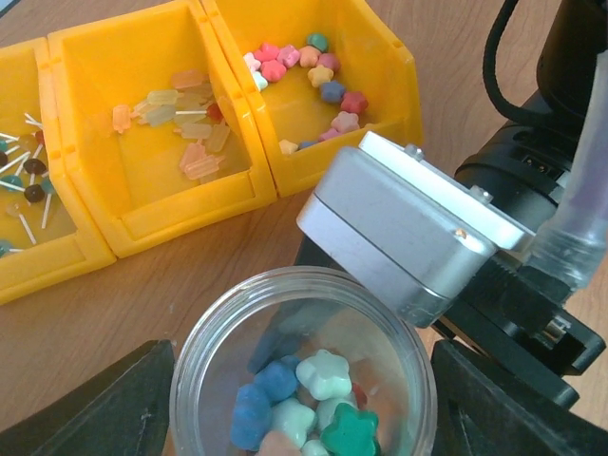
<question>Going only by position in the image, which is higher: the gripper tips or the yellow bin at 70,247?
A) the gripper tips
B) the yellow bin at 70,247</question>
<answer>B)</answer>
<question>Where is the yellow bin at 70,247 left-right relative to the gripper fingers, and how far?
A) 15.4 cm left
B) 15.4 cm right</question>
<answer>A)</answer>
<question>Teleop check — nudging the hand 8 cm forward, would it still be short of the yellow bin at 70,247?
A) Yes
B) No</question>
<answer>A)</answer>
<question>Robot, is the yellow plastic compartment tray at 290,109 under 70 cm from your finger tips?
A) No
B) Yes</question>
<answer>B)</answer>
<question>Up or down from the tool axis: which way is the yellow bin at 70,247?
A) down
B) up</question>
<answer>A)</answer>
